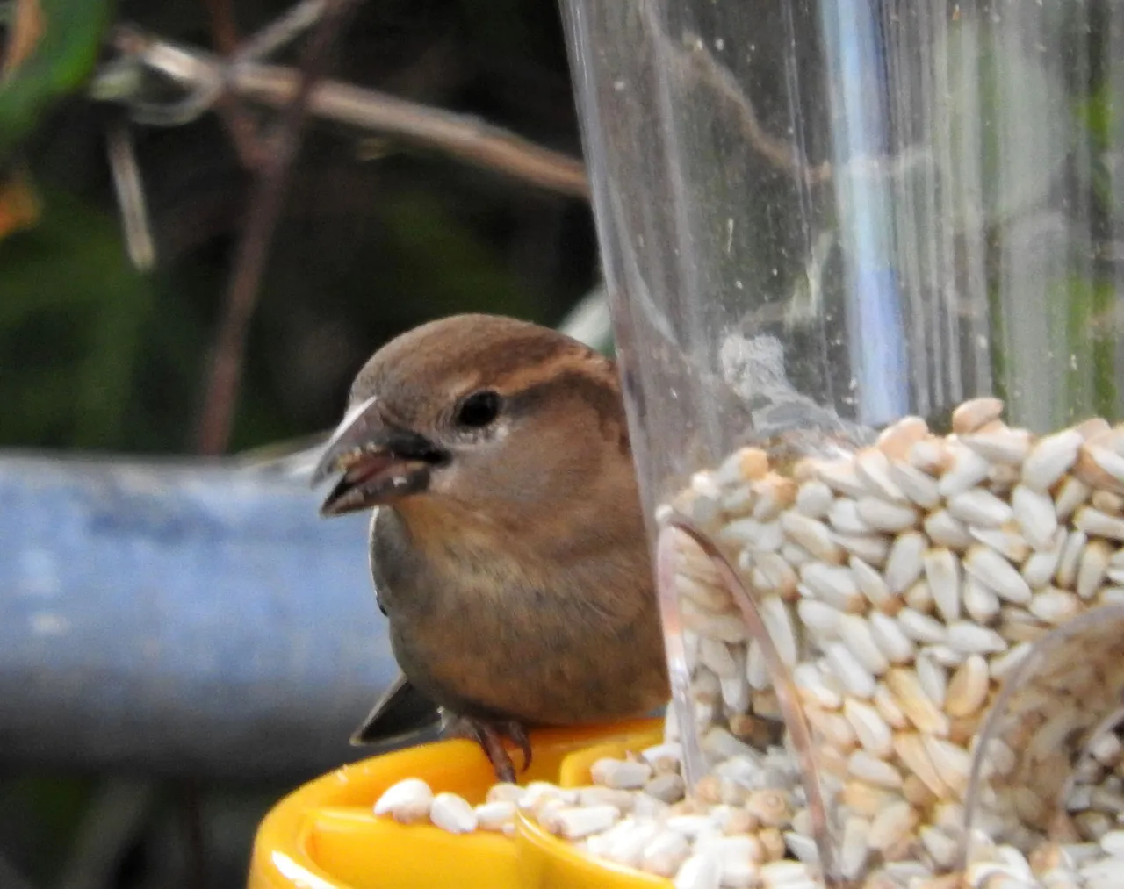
What's the distance to point (123, 507) from the camera position? Answer in cm. Tell me briefly.
The estimated depth of point (123, 507) from the camera is 41.7 centimetres.
What's the camera depth reading for the bird located at (501, 534)? Answer in cm. Tell me briefly.
Looking through the camera, the bird located at (501, 534) is about 37.1 centimetres away.
Which is farther away in this picture, point (84, 539) or point (770, 696)? Tell me briefly.
For point (84, 539) versus point (770, 696), the deeper object is point (84, 539).
Give me the range from the camera to the seed located at (943, 581). Answer in cm. Tell me briefly.
The z-distance from the camera to the seed located at (943, 581) is 27.3 centimetres.
Find the distance between point (973, 733) and the camera. Answer in cm. Tell me briefly.
Point (973, 733) lies at roughly 27.2 centimetres from the camera.
